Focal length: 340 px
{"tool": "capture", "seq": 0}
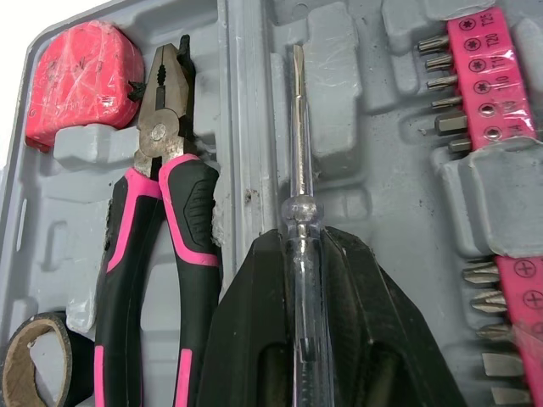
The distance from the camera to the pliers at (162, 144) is 135 mm.
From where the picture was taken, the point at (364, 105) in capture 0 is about 123 mm away.
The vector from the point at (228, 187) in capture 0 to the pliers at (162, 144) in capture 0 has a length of 37 mm.
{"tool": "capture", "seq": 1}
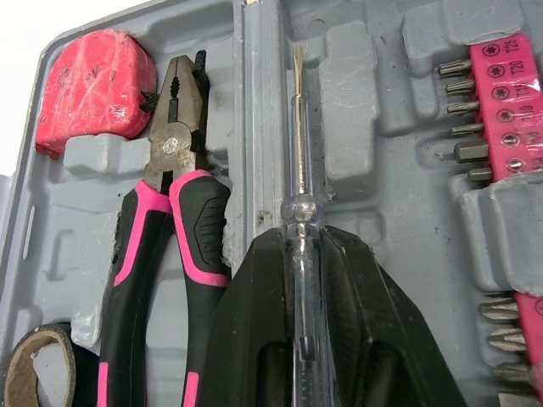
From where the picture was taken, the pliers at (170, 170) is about 133 mm away.
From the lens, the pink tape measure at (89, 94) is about 156 mm away.
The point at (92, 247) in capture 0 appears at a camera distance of 137 mm.
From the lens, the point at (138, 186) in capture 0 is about 131 mm away.
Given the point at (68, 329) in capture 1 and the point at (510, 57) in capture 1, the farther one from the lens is the point at (68, 329) in capture 1.
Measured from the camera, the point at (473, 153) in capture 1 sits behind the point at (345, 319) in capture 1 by 33 mm.
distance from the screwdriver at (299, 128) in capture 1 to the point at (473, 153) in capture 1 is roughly 54 mm
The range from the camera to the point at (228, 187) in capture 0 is 118 mm.
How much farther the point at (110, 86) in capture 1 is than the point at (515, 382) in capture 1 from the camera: 66 mm.
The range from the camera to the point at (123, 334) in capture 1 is 123 mm.
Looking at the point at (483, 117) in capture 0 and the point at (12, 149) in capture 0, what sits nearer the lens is the point at (483, 117) in capture 0.
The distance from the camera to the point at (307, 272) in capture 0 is 92 mm.
